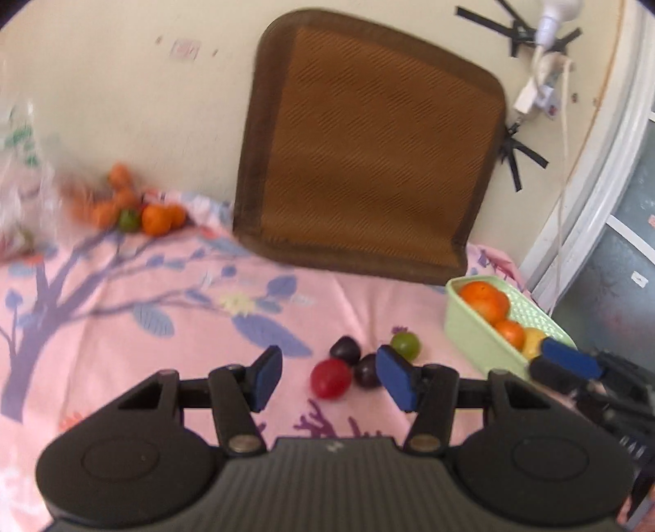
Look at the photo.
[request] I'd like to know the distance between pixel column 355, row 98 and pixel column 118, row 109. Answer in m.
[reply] approximately 0.307m
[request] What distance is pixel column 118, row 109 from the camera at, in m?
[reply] approximately 0.267m
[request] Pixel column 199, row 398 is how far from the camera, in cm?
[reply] approximately 8.4cm
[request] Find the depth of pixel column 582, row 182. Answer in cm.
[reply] approximately 48.3cm
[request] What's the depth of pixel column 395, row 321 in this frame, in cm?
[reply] approximately 32.3cm
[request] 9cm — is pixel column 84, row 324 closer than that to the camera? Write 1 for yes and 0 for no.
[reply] 0
